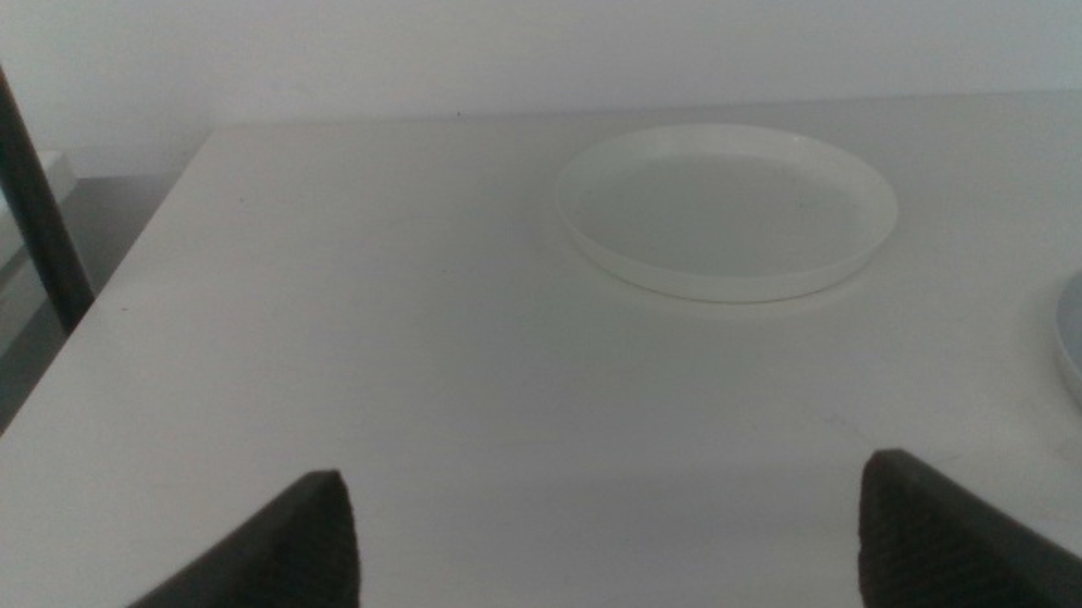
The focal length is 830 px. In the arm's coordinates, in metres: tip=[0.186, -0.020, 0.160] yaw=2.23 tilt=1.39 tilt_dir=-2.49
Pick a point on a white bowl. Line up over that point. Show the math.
White bowl: at (730, 208)
Going straight down, the gripper lands: below the picture
Error right in the picture ≈ 0.084 m
Error up in the picture ≈ 0.354 m
Picture right, in the arm's axes = (cos(yaw), sin(yaw)) = (cos(2.23), sin(2.23)) = (-0.612, 0.790)
Picture up, in the arm's axes = (-sin(yaw), cos(yaw)) = (-0.790, -0.612)
Move = error right × picture right + error up × picture up = 0.084 × (-0.612, 0.790) + 0.354 × (-0.790, -0.612) = (-0.331, -0.150) m
Target = tip + move = (0.186, -0.020) + (-0.331, -0.150) = (-0.145, -0.170) m
Distance to move = √((-0.331)² + (-0.150)²) = 0.363 m
Lined up to begin with (within 0.02 m)? 0.363 ≥ 0.02, so no
